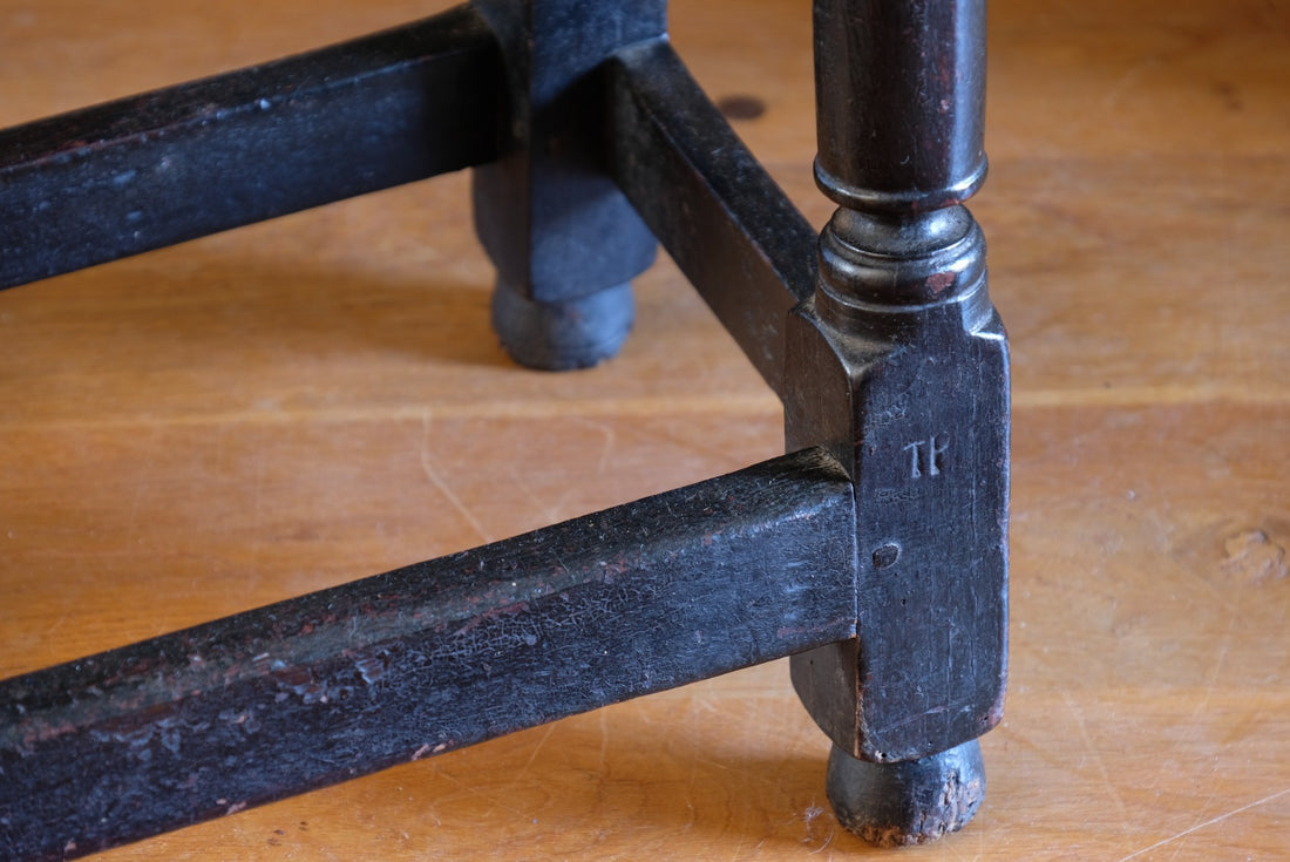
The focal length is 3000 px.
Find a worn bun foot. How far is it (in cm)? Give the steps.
Location: (907, 795)
Edge pixels: (830, 801), (984, 787)
Apparent size = sqrt((984 - 830)**2 + (801 - 787)**2) = 155 px
Real size ~ 4.3 cm
Distance from the camera = focal length * real size / apparent size = 3000 * 4.3 / 155 = 83.2 cm
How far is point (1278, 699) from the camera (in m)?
0.882
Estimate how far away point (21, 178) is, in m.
0.902
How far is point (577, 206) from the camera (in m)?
0.984
